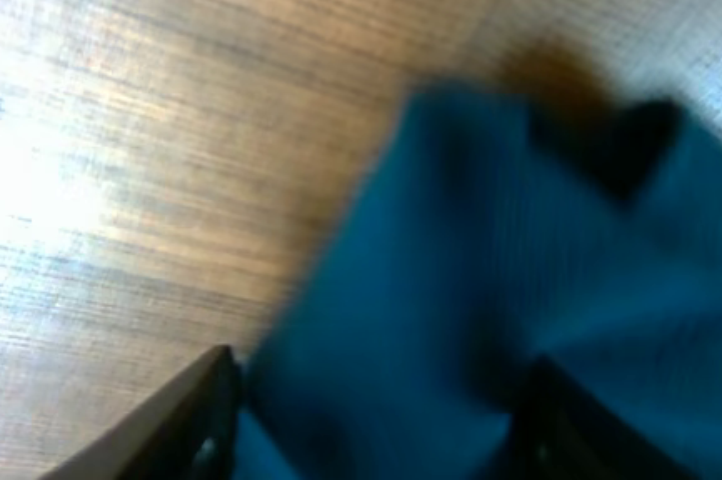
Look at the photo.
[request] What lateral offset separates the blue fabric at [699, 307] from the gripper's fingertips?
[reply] It's 0.075 m to the right.
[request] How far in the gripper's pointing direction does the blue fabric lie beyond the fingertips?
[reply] 0.028 m forward.
